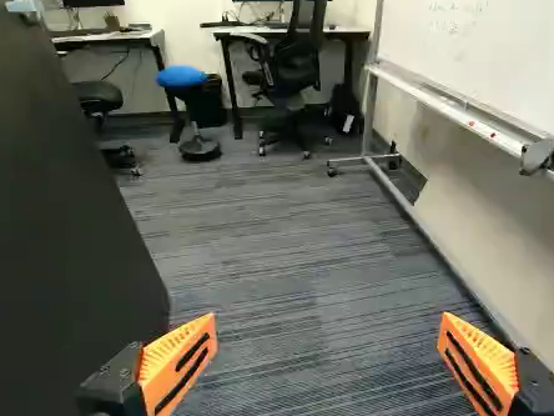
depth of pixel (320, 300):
1.219 m
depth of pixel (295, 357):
1.005 m
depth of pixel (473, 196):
1.180 m
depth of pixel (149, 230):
1.753 m
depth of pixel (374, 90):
1.906 m
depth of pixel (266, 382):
0.940 m
